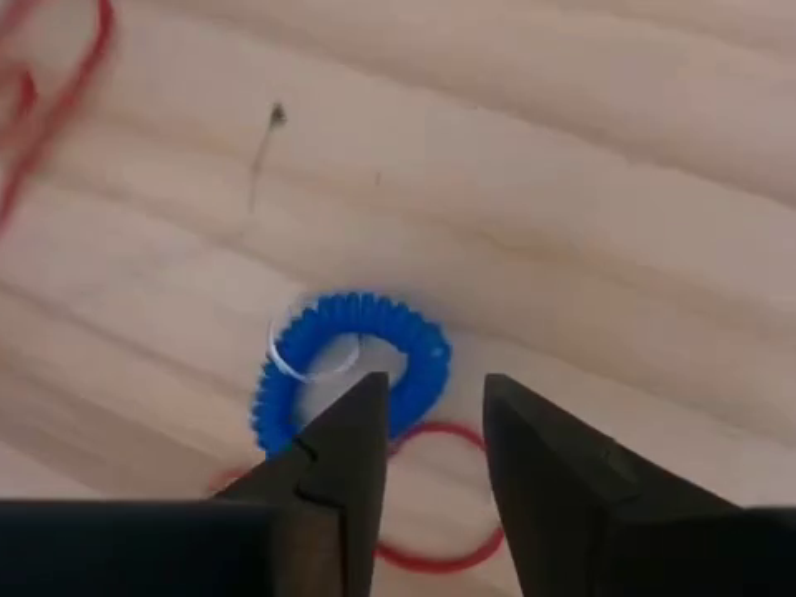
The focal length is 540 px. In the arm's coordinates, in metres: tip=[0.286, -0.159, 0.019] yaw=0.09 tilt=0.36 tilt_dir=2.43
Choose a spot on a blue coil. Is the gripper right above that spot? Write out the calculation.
Blue coil: at (362, 314)
Spot straight below the gripper: (464, 362)
Error right in the image ≈ -0.024 m
Error up in the image ≈ 0.012 m
Image right, in the arm's axes = (cos(yaw), sin(yaw)) = (cos(0.09), sin(0.09)) = (0.996, 0.090)
Image up, in the arm's axes = (-sin(yaw), cos(yaw)) = (-0.090, 0.996)
Move = error right × image right + error up × image up = -0.024 × (0.996, 0.090) + 0.012 × (-0.090, 0.996) = (-0.025, 0.010) m
New position = tip + move = (0.286, -0.159) + (-0.025, 0.010) = (0.261, -0.149) m
Distance to move = √((-0.025)² + 0.010²) = 0.027 m
Lined up (within 0.02 m)? 0.027 ≥ 0.02, so no
